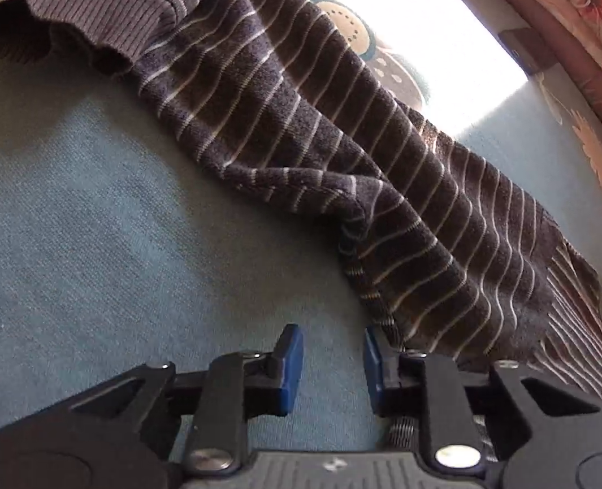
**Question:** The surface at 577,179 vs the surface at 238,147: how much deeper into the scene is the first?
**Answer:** Roughly 23.2 cm.

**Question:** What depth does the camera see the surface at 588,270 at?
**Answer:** It's roughly 33.1 cm from the lens.

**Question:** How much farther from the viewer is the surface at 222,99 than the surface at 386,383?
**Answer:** Looks like 9.6 cm.

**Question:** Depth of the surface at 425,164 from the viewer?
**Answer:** The surface at 425,164 sits about 23.3 cm away.

